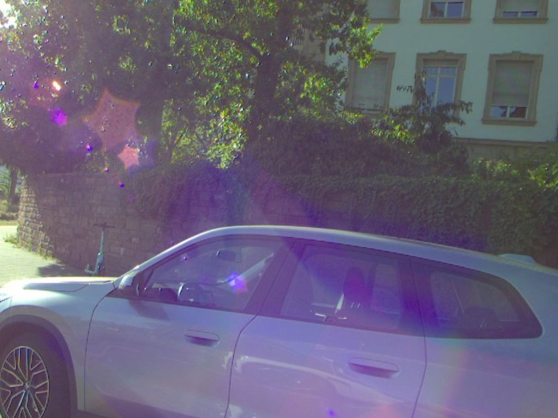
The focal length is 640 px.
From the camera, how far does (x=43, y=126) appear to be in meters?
18.0

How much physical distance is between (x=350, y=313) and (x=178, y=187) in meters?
9.58

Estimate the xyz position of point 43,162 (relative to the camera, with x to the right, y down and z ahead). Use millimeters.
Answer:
(-7386, -1443, 19347)

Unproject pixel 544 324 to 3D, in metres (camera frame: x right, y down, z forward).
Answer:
(1.14, 0.50, 3.09)

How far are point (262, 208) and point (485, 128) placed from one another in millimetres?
21323

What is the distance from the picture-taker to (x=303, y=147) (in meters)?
12.1

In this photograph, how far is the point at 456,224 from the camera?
10.0 m

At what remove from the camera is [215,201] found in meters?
12.6

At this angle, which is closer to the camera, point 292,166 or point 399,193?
point 399,193

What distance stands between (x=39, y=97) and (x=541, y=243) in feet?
46.4

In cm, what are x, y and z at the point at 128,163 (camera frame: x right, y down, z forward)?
(-358, -105, 1495)

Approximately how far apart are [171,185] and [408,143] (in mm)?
4636

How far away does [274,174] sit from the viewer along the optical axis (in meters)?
12.0

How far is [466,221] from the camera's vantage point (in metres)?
10.0

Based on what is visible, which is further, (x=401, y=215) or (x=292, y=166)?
(x=292, y=166)

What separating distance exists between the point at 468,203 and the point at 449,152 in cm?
195

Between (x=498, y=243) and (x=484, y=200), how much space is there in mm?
625

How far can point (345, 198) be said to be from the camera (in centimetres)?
1106

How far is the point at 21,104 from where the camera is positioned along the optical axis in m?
18.6

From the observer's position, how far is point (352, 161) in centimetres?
1179

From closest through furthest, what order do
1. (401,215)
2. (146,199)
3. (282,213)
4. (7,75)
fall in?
(401,215), (282,213), (146,199), (7,75)

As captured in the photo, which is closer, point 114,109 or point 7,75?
point 114,109

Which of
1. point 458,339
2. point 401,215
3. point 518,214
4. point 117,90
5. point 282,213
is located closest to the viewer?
point 458,339
